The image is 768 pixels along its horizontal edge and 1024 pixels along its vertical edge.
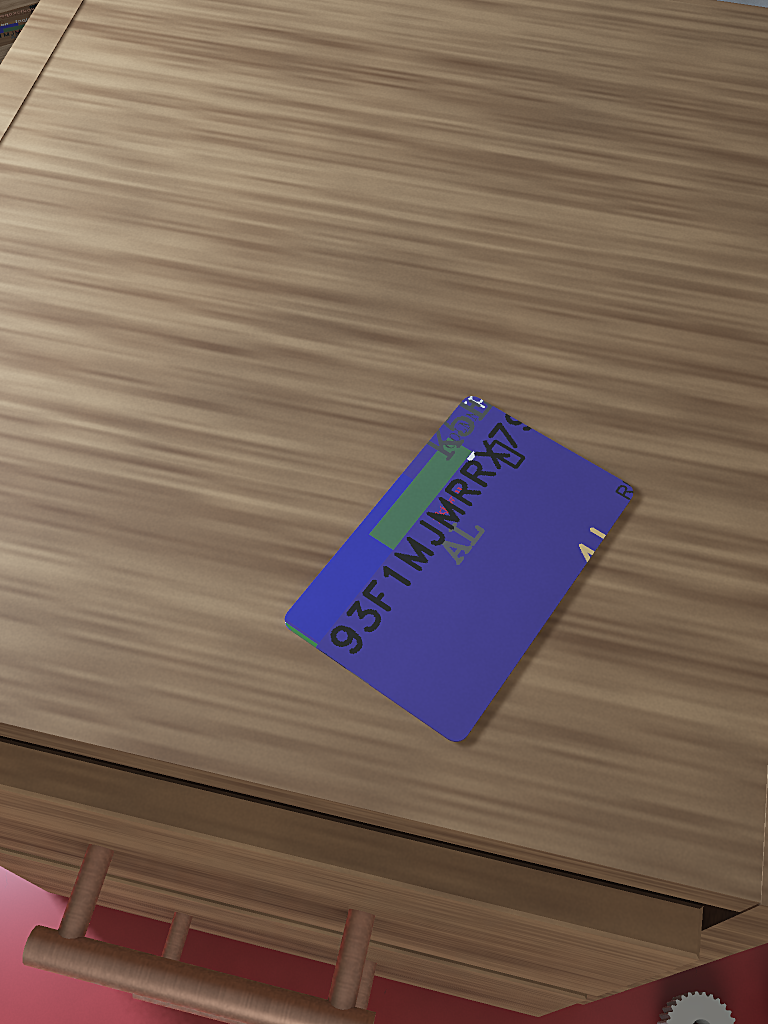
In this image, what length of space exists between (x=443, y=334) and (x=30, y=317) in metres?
0.122

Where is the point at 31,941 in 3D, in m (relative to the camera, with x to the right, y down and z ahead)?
(-0.100, 0.122, 0.290)

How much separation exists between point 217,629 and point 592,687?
0.093m

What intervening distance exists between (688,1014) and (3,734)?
1.210 ft

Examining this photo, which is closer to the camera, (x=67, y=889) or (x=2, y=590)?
(x=2, y=590)

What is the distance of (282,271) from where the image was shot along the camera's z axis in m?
0.311

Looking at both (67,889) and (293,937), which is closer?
(293,937)

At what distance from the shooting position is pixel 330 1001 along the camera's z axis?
0.936 ft

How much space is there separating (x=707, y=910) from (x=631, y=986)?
15.3cm

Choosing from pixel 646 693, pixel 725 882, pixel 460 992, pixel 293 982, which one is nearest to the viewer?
pixel 725 882

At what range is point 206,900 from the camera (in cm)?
37.9

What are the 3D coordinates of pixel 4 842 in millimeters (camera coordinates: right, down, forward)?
(-132, 115, 355)

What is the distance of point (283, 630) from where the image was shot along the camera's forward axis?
10.03 inches

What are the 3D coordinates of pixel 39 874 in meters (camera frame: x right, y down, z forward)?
(-0.145, 0.152, 0.429)

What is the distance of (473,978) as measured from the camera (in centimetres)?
39.0

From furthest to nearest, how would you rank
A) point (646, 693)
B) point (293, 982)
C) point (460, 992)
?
point (293, 982) > point (460, 992) > point (646, 693)

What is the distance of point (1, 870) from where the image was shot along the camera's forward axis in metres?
0.522

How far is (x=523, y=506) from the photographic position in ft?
0.889

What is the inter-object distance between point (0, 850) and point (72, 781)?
0.162 m

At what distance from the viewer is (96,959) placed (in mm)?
288

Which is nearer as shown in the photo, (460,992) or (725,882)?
(725,882)

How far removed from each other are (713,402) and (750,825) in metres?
0.117

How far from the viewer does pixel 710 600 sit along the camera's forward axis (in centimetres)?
25.9
